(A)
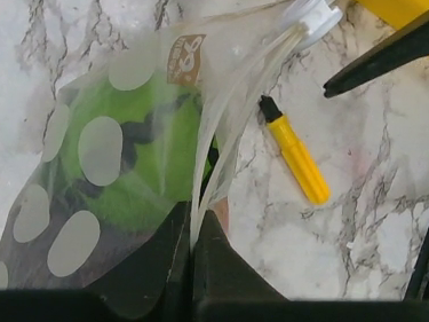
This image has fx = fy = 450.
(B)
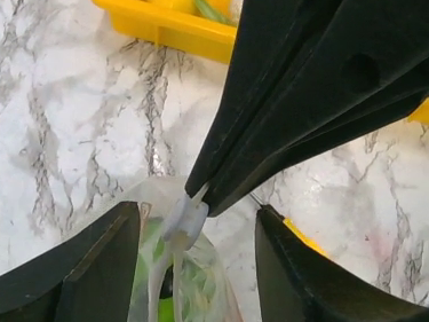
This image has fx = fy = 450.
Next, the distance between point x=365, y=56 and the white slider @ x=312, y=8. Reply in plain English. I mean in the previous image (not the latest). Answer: Best guess: 0.042 m.
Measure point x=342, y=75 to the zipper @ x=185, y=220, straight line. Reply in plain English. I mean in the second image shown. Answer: ~0.075 m
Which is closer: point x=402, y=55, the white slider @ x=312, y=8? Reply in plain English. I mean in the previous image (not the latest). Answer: The closer one is the white slider @ x=312, y=8.
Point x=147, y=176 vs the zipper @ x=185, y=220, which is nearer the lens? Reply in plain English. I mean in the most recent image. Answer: Going with the zipper @ x=185, y=220.
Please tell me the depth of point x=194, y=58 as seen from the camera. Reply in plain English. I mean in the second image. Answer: Roughly 0.430 m.
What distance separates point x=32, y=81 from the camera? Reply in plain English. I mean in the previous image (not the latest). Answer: I'd estimate 0.326 m.
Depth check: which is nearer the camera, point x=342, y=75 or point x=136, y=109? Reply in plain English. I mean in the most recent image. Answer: Point x=342, y=75 sits closer.
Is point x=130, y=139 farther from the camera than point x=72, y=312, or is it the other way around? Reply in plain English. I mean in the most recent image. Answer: Looks like point x=130, y=139.
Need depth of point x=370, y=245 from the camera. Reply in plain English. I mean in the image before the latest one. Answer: 0.402 m, roughly.
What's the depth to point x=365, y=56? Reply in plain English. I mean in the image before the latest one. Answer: About 0.143 m.
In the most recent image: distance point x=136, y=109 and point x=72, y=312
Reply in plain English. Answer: My estimate is 0.333 m.
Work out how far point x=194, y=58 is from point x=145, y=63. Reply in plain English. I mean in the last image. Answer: Roughly 0.046 m.
